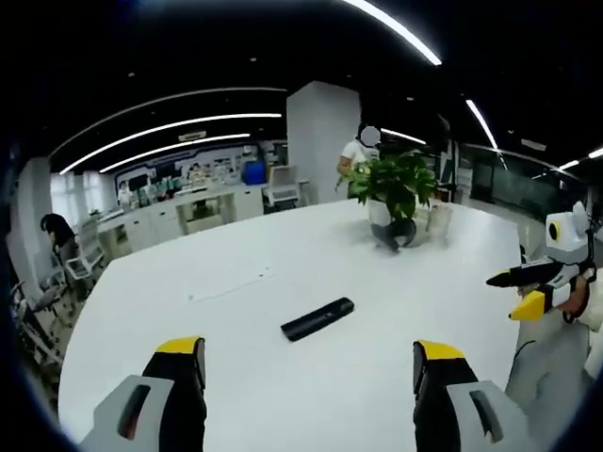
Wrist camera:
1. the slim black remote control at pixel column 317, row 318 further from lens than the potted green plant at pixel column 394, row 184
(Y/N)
N.
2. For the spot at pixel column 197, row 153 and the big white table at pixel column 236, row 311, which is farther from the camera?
The spot at pixel column 197, row 153 is more distant.
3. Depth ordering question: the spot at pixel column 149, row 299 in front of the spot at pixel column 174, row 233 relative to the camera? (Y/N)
Y.
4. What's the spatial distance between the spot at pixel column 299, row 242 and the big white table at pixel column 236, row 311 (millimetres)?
I'd say 366mm.
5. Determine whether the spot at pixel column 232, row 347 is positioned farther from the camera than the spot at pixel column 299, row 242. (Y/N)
N.
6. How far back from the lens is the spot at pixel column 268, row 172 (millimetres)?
Around 2588mm.
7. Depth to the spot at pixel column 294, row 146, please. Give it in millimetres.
Depth: 2926mm.
